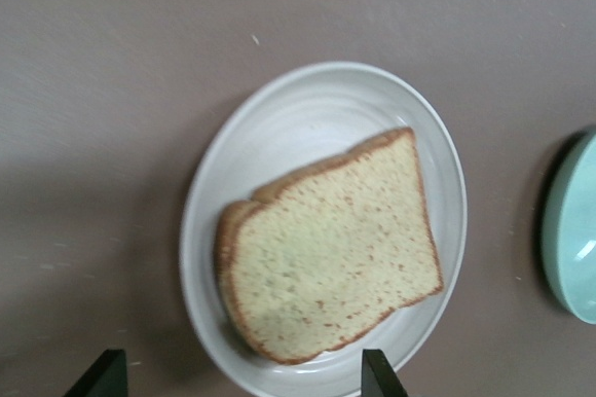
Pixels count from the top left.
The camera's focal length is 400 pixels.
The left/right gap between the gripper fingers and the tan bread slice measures 4.7 cm right.
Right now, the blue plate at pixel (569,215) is 38.0 cm from the gripper tips.
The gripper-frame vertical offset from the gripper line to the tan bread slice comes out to 2.9 cm up.
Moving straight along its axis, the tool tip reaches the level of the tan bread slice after 8.5 cm.
